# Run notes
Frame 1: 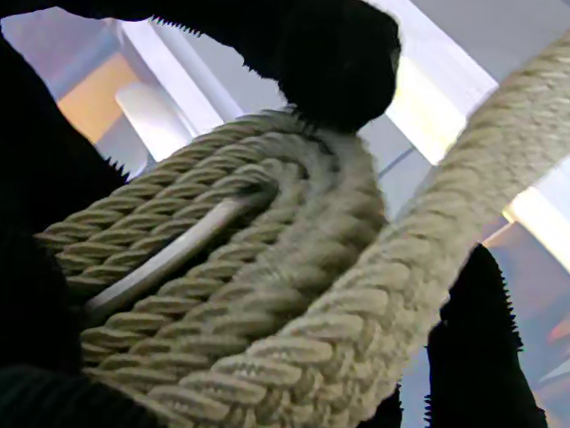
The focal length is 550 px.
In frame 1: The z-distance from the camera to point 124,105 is fifty-one centimetres.
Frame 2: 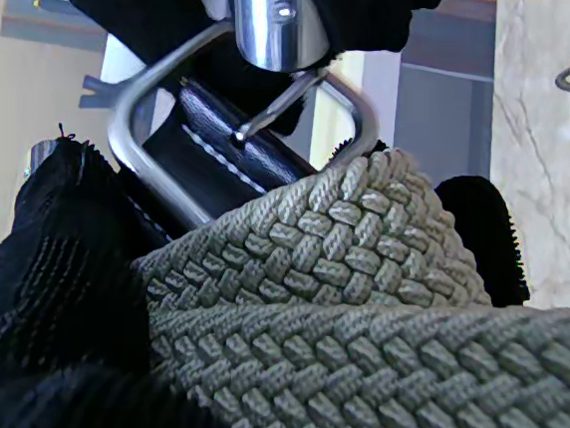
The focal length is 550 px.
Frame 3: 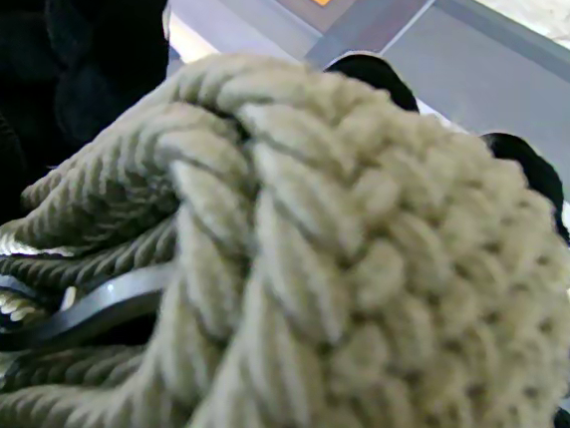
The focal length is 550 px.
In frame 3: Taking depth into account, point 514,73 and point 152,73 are thirty-three centimetres apart.
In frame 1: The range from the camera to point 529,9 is thirty-nine centimetres.
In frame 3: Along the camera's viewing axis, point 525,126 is thirty-nine centimetres out.
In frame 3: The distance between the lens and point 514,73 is forty centimetres.
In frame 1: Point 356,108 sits ten centimetres from the camera.
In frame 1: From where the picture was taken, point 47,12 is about fifty-six centimetres away.
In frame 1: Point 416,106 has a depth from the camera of forty-one centimetres.
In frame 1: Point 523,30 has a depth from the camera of thirty-nine centimetres.
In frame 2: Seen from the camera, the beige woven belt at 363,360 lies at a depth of seven centimetres.
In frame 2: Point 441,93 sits forty-eight centimetres from the camera.
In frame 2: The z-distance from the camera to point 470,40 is forty-nine centimetres.
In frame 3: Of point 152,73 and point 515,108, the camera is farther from point 515,108.
